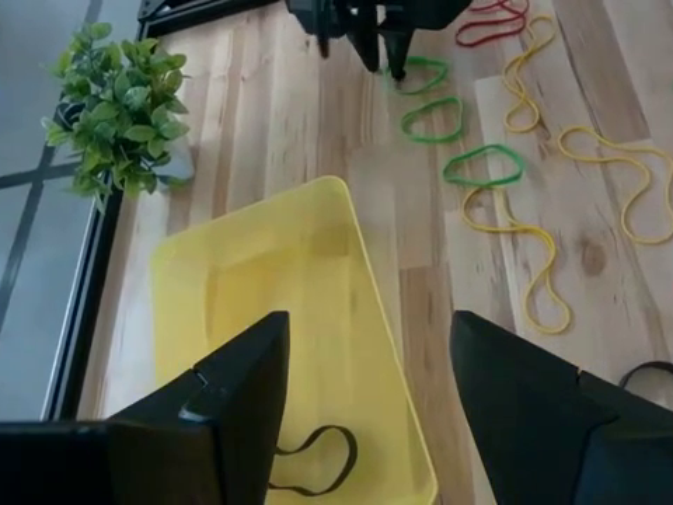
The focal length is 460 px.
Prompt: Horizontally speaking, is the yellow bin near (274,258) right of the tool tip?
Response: No

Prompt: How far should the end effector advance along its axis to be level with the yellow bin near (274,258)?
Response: That'd be 315 millimetres.

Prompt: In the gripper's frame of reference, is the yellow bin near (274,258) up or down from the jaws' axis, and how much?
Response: Move the gripper 96 millimetres down.

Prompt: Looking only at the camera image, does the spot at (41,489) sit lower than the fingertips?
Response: Yes.

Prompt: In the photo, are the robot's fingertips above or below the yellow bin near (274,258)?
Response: The robot's fingertips appear below the yellow bin near (274,258) in the photo.

